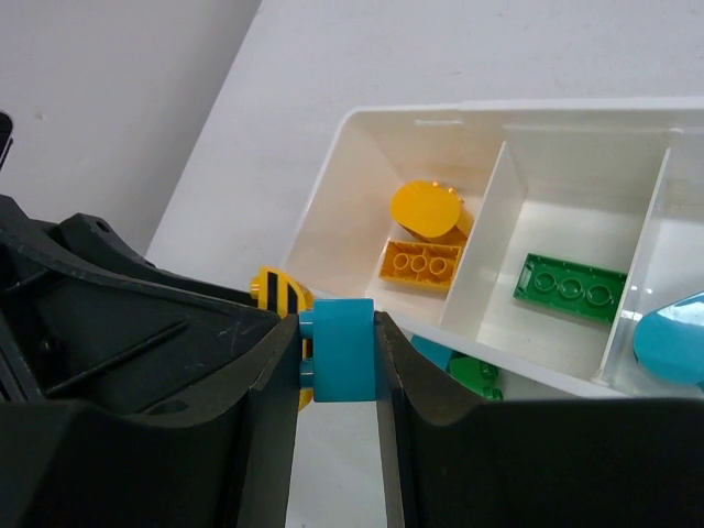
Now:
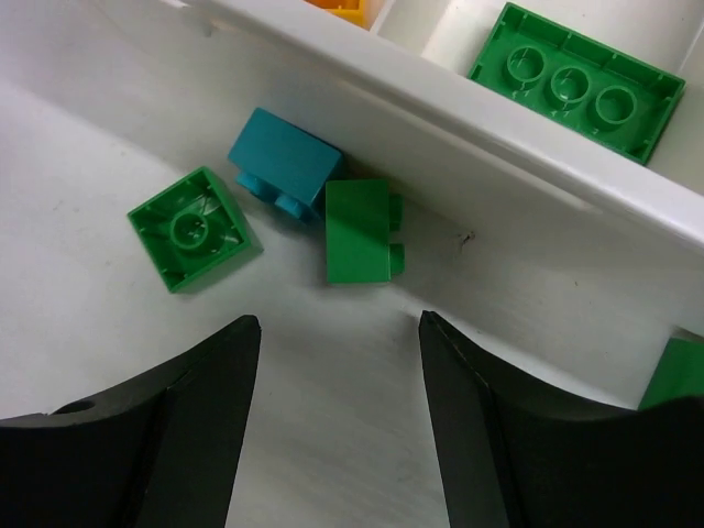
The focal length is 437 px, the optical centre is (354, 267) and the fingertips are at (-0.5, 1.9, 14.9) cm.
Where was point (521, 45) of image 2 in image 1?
[540, 272]
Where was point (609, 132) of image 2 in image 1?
[599, 309]
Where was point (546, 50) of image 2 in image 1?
[554, 271]
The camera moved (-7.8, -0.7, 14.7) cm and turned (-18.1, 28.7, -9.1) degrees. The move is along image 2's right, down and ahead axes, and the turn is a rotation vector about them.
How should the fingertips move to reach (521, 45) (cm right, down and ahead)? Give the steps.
Match in image 1: (540, 272)
Lens distortion: small
Corrected for the turn = (540, 272) rotated by (18.1, -28.7, 9.1) degrees = (321, 144)
Disparity in x = 321 - 521 = -200 px
Pixels from centre = 321 - 354 = -33 px
Depth = (focal length * move right - pixels from centre * move ahead) / disparity = (437 * (-7.8) - (-33) * 14.7) / (-200) = (-3408.6 - (-485.1)) / (-200) = -2923.5 / (-200) = 14.6 cm
Right of the camera = (x - centre x) * depth / focal length = (521 - 354) * 14.6 / 437 = 5.6 cm
Down from the camera = (y - centre y) * depth / focal length = (45 - 267) * 14.6 / 437 = -7.4 cm
Offset = (right, down, depth) - fingertips = (5.6, -7.4, 14.6) - (-0.5, 1.9, 14.9) = (6.1, -9.3, -0.3) cm
Is that point where the fingertips would close? no
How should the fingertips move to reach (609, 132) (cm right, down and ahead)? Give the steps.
Match in image 1: (599, 309)
Lens distortion: small
Corrected for the turn = (599, 309) rotated by (18.1, -28.7, 9.1) degrees = (361, 188)
Disparity in x = 361 - 609 = -248 px
Pixels from centre = 361 - 354 = 7 px
Depth = (focal length * move right - pixels from centre * move ahead) / disparity = (437 * (-7.8) - 7 * 14.7) / (-248) = (-3408.6 - 102.9) / (-248) = -3511.5 / (-248) = 14.2 cm
Right of the camera = (x - centre x) * depth / focal length = (609 - 354) * 14.2 / 437 = 8.3 cm
Down from the camera = (y - centre y) * depth / focal length = (132 - 267) * 14.2 / 437 = -4.4 cm
Offset = (right, down, depth) - fingertips = (8.3, -4.4, 14.2) - (-0.5, 1.9, 14.9) = (8.8, -6.3, -0.7) cm
Is that point where the fingertips would close? no
